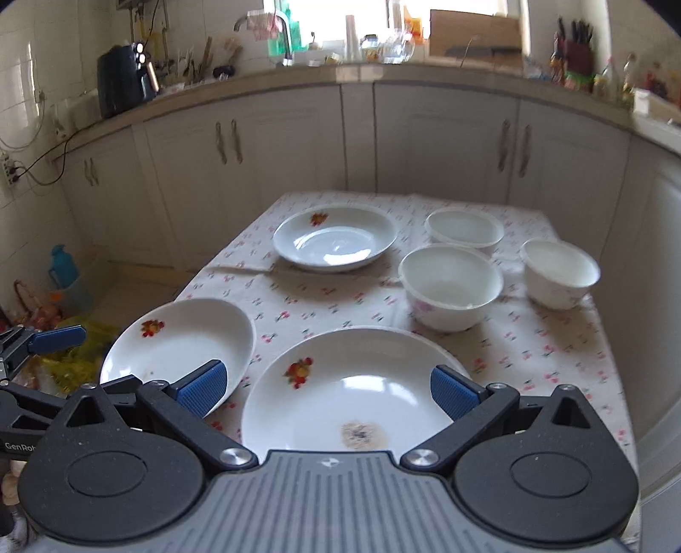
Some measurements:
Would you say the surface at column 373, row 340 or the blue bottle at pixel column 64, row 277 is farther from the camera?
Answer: The blue bottle at pixel column 64, row 277, it's more distant.
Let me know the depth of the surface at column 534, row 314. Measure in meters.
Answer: About 0.322 m from the camera.
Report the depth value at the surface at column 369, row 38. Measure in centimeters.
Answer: Roughly 89.6 cm from the viewpoint.
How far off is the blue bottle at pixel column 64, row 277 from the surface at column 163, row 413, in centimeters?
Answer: approx 168.5 cm
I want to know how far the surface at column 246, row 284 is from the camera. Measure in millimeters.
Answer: Depth: 424 mm.
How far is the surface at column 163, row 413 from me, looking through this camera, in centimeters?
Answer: Close to 7.0 cm.
